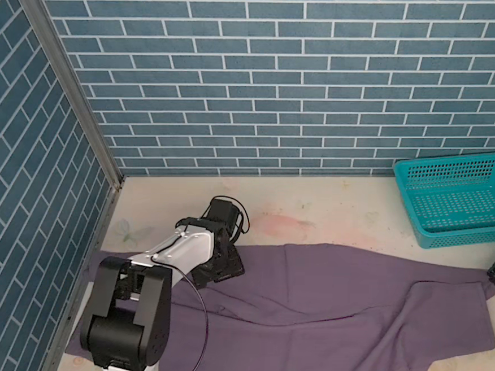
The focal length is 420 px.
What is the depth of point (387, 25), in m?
0.918
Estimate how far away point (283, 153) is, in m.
1.208
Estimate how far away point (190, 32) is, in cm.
93.1
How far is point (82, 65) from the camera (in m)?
0.995
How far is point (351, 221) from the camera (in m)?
1.142
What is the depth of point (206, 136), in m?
1.159
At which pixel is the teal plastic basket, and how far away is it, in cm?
(447, 200), 118.8 cm
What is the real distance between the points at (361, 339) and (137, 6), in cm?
86.7
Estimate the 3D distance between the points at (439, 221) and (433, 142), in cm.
22.5
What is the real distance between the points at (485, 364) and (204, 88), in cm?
91.0
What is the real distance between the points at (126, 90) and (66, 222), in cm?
35.8
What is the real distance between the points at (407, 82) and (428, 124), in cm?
15.4
